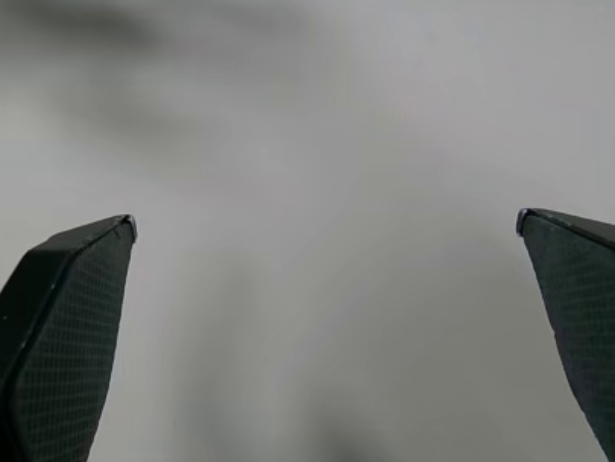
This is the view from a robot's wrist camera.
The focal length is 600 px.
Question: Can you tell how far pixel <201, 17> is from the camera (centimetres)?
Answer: 24

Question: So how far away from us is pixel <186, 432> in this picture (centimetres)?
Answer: 14

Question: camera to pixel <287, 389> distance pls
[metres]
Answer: 0.15

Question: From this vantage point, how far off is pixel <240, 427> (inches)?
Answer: 6

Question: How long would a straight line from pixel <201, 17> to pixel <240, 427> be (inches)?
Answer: 7

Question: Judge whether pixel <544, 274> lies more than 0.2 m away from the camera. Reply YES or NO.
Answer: NO

